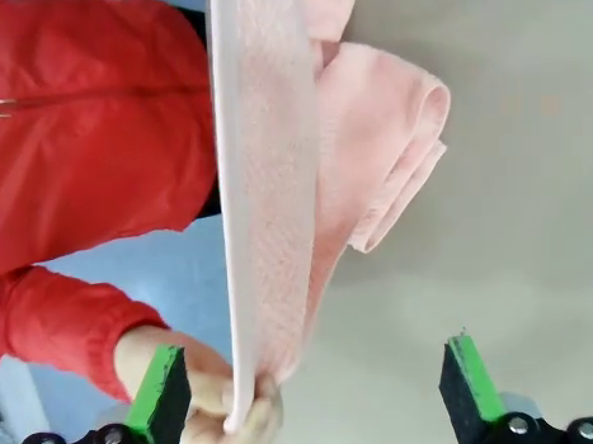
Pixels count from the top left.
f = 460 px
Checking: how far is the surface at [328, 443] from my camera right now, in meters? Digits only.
0.689
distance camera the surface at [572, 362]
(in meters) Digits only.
0.491
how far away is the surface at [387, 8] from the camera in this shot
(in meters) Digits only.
0.529
